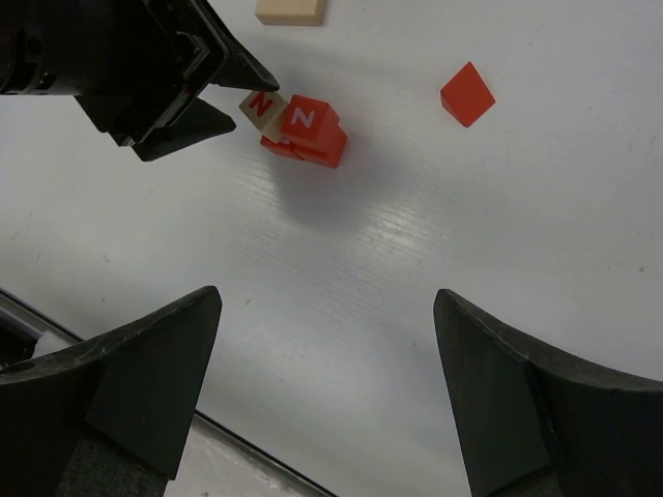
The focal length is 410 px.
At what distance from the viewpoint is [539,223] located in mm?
291

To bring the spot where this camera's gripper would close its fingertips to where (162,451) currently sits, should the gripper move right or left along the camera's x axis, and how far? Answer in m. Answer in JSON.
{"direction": "left", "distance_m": 0.040}

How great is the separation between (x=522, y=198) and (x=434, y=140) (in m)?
0.079

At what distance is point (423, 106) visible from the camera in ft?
1.055

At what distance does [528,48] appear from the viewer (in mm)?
302

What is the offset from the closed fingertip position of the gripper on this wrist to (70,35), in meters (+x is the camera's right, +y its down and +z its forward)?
(-0.110, -0.109, 0.023)

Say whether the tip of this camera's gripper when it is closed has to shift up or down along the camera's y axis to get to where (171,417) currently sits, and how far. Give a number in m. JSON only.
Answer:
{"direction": "down", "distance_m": 0.028}

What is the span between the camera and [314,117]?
0.283m

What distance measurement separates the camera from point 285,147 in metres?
0.322

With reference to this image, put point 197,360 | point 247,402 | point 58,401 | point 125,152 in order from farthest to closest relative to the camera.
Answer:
point 125,152, point 247,402, point 197,360, point 58,401

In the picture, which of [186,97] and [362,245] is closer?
[186,97]

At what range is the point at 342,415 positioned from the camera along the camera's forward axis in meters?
0.322

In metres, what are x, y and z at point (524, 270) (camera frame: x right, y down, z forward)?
(0.133, 0.018, 0.292)

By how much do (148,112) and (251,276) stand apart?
171 mm

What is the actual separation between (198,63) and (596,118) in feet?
0.874

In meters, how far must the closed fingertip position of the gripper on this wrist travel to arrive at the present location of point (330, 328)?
0.187

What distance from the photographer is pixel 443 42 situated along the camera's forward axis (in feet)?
1.052

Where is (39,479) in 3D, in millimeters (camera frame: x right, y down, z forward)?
(-49, 38, 66)

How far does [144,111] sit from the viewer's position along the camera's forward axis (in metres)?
0.217

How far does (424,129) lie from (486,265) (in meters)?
0.116

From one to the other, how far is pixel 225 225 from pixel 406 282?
16.9 cm

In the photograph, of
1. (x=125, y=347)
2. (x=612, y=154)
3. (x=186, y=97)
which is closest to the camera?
(x=125, y=347)

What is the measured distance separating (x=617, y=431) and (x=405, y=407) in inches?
10.89

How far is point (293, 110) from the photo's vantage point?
0.287 metres

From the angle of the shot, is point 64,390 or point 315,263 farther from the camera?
point 315,263

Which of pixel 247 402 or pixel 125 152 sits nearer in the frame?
pixel 247 402

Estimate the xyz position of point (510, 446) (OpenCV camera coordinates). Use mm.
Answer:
(35, 41, 82)
